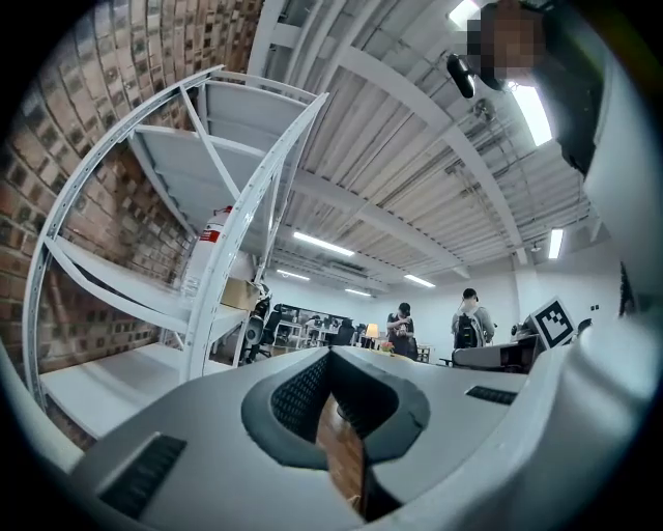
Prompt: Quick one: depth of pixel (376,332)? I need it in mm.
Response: 1851 millimetres

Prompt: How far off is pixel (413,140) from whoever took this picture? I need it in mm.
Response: 1382 millimetres

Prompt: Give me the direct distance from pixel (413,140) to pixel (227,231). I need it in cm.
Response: 206.8 centimetres

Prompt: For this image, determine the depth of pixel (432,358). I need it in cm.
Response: 342.4 centimetres

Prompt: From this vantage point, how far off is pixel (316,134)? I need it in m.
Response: 1.560 metres

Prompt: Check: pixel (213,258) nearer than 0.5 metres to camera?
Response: Yes

